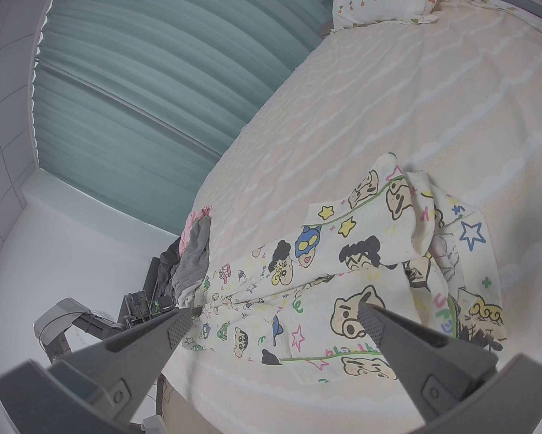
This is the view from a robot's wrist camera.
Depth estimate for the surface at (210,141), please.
1518 mm
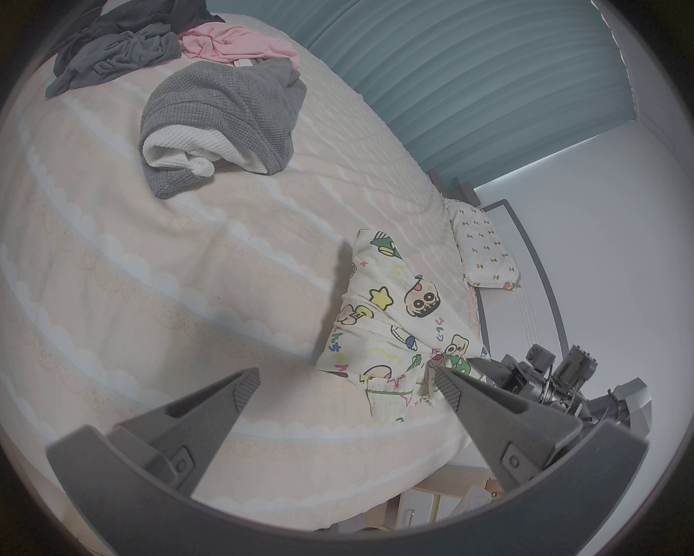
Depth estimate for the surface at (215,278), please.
136 mm
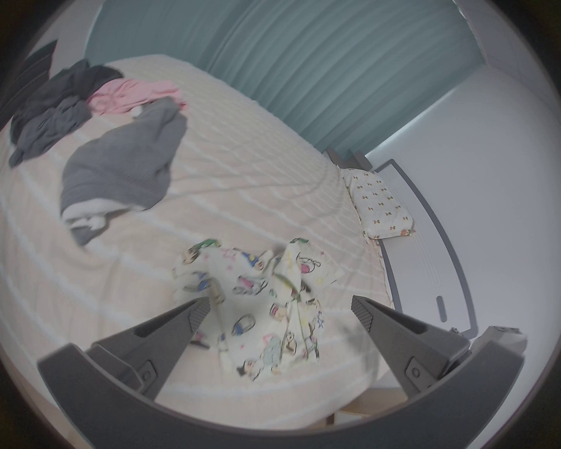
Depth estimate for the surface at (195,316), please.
73 mm
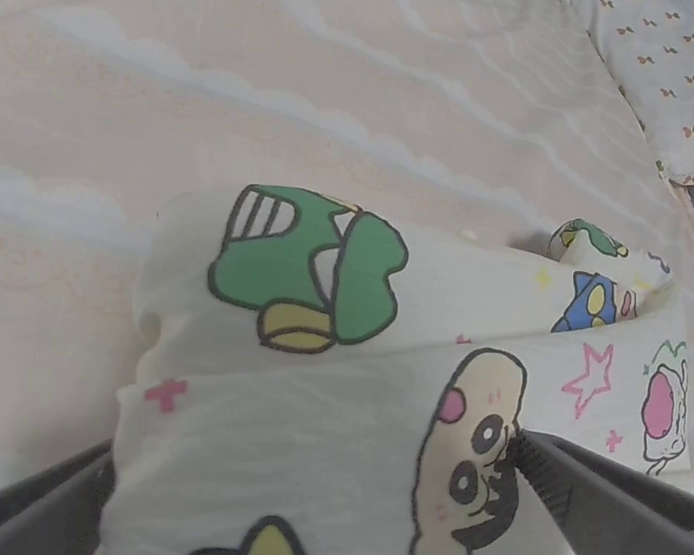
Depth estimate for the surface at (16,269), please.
88 mm
